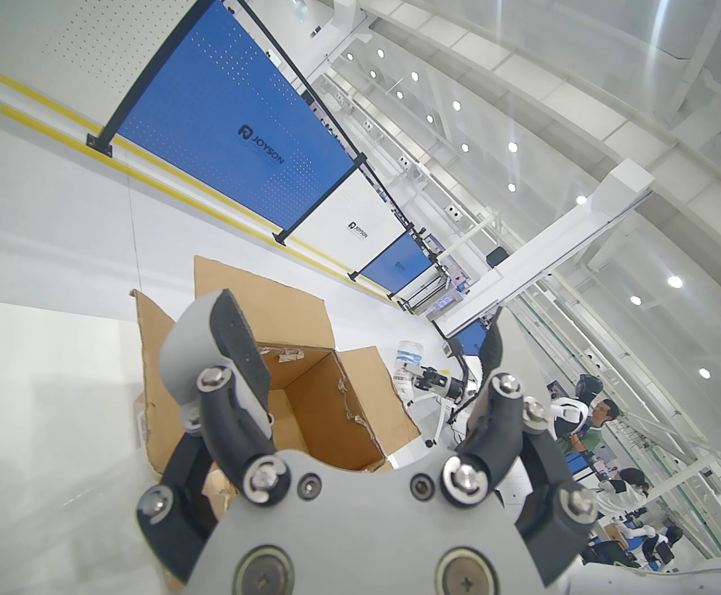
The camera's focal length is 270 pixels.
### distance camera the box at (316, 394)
Roughly 0.56m.

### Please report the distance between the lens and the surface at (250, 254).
Roughly 2.13m.

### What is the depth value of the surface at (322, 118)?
Roughly 2.06m.

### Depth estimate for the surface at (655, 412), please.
Roughly 6.46m.

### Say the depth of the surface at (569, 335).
Roughly 7.89m.

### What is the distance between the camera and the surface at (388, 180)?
Roughly 8.42m.

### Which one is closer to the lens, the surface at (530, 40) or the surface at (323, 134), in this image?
The surface at (323, 134).

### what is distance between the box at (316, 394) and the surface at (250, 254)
Roughly 1.85m.

